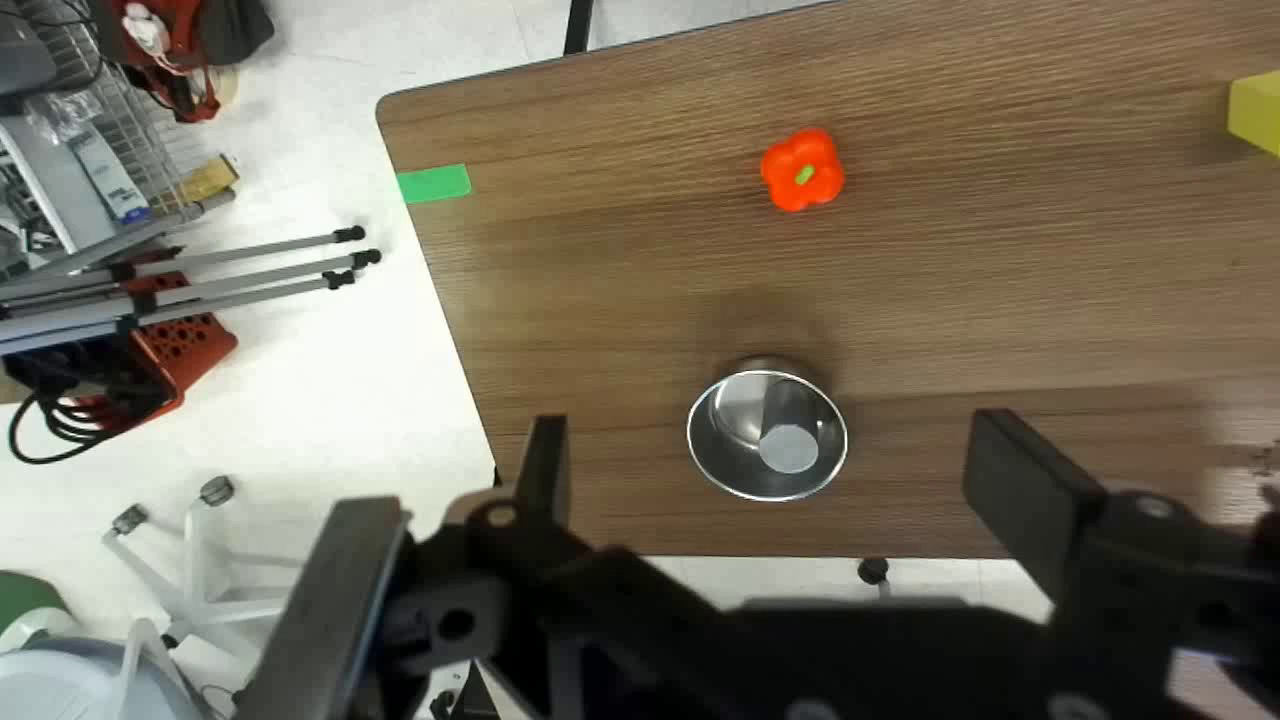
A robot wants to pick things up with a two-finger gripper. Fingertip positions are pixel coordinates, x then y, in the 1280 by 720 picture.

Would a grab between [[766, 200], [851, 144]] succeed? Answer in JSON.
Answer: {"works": true}

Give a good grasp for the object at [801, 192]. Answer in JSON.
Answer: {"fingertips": [[756, 187], [851, 145]]}

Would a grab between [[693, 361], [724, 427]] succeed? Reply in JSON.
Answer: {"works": false, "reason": "slips"}

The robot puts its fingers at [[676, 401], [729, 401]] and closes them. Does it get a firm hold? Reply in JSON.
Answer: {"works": true}

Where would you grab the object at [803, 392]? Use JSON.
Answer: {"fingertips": [[747, 422], [859, 422]]}

